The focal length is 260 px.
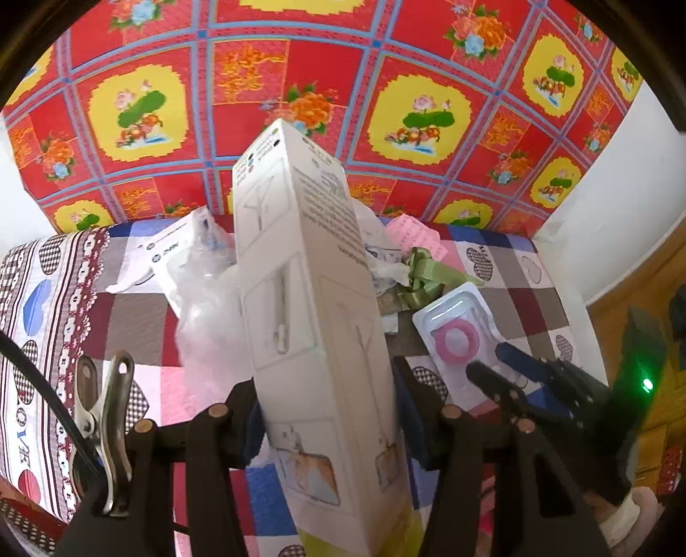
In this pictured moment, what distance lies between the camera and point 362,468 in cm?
6.5

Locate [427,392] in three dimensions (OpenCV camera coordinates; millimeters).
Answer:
(35, 37, 87)

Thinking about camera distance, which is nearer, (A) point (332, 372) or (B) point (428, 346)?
(A) point (332, 372)

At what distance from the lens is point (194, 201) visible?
0.923ft

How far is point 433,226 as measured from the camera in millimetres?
361

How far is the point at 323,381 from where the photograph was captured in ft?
0.226

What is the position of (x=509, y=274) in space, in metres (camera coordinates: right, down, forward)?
(0.281, -0.029, 0.349)

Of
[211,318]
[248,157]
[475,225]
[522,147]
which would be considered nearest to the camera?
[248,157]

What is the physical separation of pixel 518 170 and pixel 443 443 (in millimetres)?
395

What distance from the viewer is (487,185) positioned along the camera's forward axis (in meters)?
0.312

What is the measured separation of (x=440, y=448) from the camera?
0.064 metres

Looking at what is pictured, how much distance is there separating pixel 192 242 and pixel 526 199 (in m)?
0.493

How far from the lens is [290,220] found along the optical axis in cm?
8.4

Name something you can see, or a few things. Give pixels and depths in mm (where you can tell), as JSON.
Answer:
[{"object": "white wall", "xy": [621, 205]}, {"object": "tall white cardboard box", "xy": [309, 309], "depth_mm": 75}]

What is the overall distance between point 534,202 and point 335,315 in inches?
18.57

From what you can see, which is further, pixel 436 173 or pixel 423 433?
pixel 436 173

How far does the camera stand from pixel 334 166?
0.417 feet

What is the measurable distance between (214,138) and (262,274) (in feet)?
0.714
